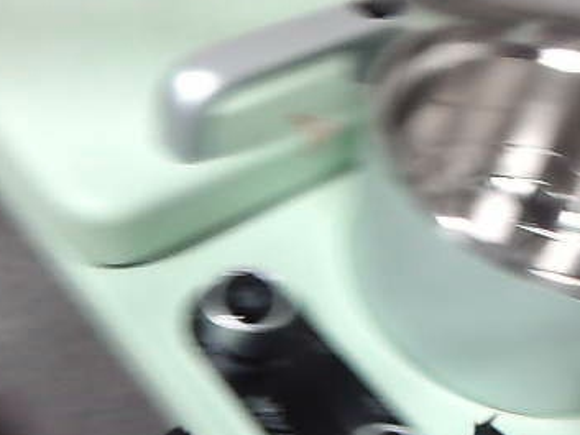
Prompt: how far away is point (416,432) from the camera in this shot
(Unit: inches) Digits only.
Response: 11.3

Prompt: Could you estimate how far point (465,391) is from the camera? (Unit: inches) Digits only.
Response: 11.7

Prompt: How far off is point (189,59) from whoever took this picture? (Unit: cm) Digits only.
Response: 31.5

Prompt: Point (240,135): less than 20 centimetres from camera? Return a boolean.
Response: false

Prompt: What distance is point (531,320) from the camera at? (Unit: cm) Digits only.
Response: 25.2

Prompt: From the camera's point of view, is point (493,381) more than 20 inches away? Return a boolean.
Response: false

